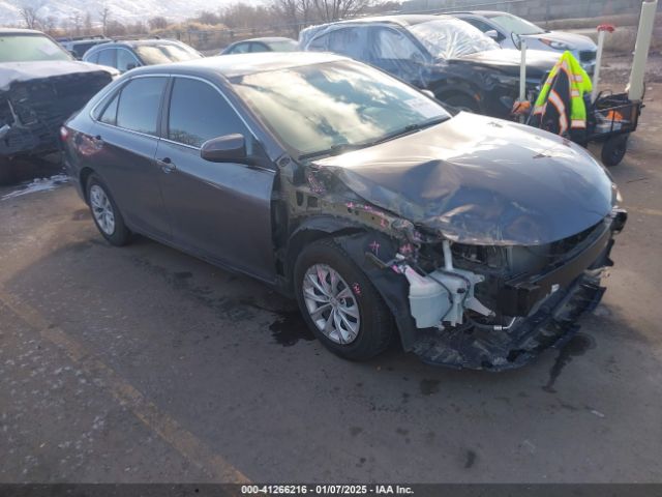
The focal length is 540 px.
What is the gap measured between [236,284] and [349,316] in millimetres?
1594

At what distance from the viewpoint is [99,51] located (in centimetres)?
1120

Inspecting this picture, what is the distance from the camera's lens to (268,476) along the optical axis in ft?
8.58

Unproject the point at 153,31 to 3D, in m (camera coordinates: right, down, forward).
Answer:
(-11.88, -14.51, 36.16)

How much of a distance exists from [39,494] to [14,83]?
22.2 feet

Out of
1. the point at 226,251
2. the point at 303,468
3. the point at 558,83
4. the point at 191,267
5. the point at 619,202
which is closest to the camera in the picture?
the point at 303,468

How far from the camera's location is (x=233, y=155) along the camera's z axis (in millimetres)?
3451

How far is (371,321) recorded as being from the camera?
3070 mm

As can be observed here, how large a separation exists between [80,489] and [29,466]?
0.38m

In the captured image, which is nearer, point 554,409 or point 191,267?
point 554,409

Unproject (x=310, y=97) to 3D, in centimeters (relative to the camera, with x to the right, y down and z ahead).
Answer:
(-15, -108, 389)

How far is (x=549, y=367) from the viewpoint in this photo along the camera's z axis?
10.5ft

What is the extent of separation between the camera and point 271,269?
3.74m

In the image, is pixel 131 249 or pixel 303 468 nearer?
pixel 303 468

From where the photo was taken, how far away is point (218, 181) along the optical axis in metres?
3.80

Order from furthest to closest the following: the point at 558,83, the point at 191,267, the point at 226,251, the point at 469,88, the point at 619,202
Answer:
the point at 469,88 → the point at 558,83 → the point at 191,267 → the point at 226,251 → the point at 619,202

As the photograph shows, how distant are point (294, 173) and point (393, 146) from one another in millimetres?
721

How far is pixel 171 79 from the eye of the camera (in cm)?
434

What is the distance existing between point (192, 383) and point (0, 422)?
109 cm

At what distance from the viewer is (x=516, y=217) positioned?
9.11ft

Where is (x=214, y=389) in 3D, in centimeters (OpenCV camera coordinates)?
(-71, 86, 328)

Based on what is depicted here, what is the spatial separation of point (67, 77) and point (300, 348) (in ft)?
21.6

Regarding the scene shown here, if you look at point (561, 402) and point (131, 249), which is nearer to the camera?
point (561, 402)
